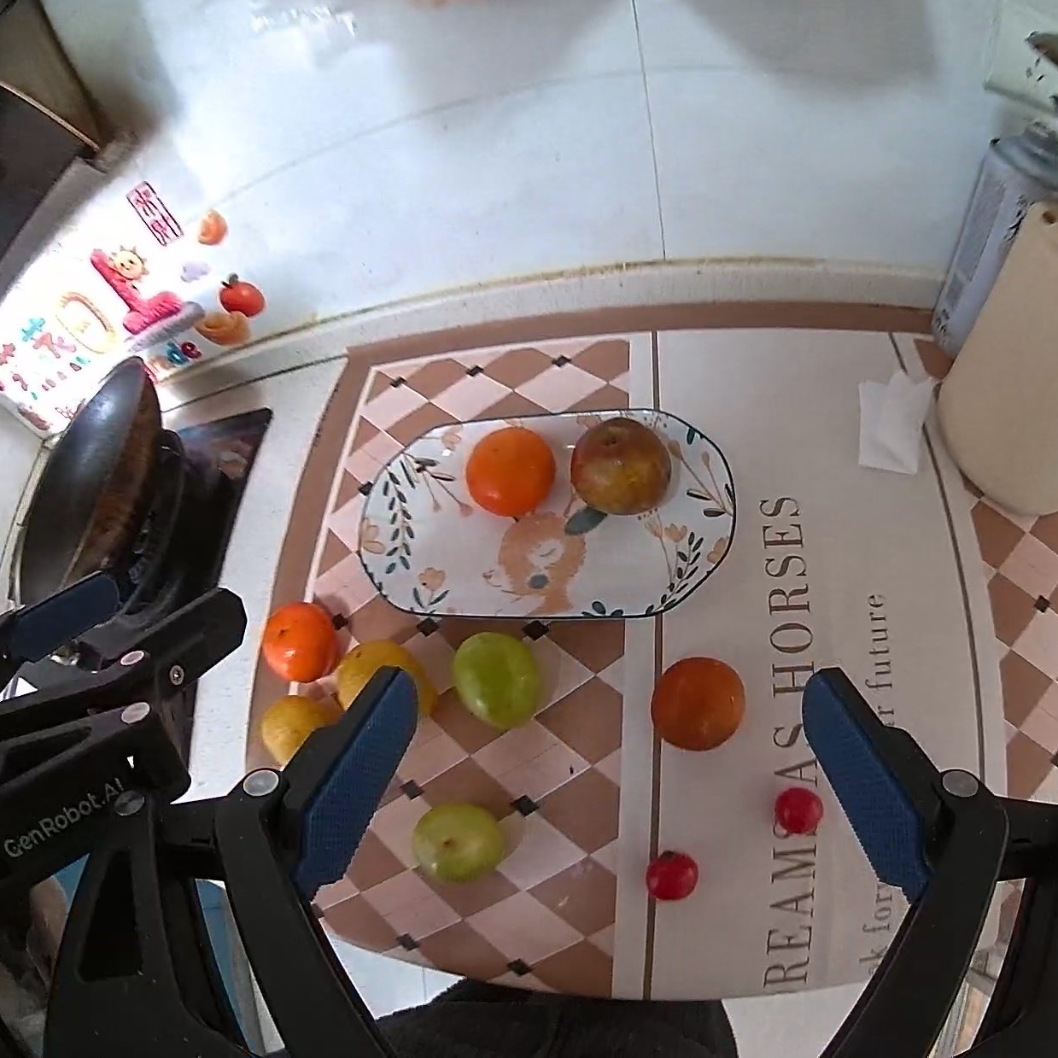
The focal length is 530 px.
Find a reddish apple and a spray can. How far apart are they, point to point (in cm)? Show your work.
Reddish apple: at (620, 455), depth ≈ 32.8 cm
Spray can: at (995, 221), depth ≈ 26.7 cm
Gap across the image ≈ 34.2 cm
Depth gap = 32.8 - 26.7 = 6.1 cm
Distance = sqrt(gap across the image^2 + depth gap^2) = sqrt(34.2^2 + 6.1^2) = 34.7 cm
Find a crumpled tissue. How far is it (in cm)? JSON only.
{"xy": [888, 423], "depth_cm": 35.5}
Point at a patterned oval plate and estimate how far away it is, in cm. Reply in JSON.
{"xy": [458, 580], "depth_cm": 36.8}
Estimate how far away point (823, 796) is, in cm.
28.0
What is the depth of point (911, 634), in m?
0.312
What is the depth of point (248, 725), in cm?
34.9
